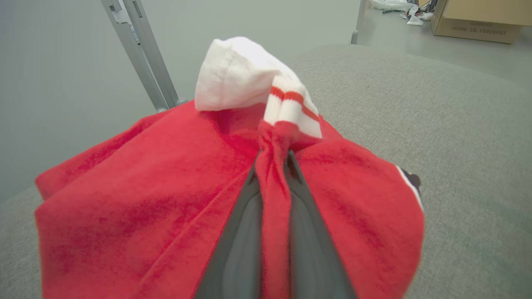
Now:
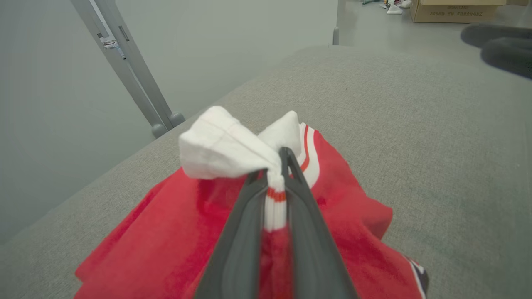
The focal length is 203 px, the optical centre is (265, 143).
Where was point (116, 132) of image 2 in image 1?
[119, 112]
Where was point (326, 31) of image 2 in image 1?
[345, 34]
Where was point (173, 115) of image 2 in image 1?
[179, 101]
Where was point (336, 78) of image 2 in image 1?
[356, 75]
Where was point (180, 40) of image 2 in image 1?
[195, 24]
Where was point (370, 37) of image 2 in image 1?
[388, 46]
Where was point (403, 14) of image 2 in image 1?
[424, 26]
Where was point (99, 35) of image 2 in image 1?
[111, 7]
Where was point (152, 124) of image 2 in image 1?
[156, 108]
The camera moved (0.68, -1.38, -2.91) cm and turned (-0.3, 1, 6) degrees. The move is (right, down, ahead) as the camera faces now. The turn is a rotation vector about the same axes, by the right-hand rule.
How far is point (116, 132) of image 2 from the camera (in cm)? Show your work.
In image 1: (119, 112)
Lens distortion: small
With the camera's turn undone = (119, 112) rotated by (0.3, -1, -6) degrees = (111, 126)
Parallax in y = 126 − 132 = -6 px, too small to triangulate
Depth ≈ 54.8 cm
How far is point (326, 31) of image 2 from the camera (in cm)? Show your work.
In image 1: (345, 34)
Lens distortion: small
With the camera's turn undone = (345, 34) rotated by (0.3, -1, -6) degrees = (329, 26)
Parallax in y = 26 − 31 = -5 px, too small to triangulate
Depth ≈ 114.0 cm
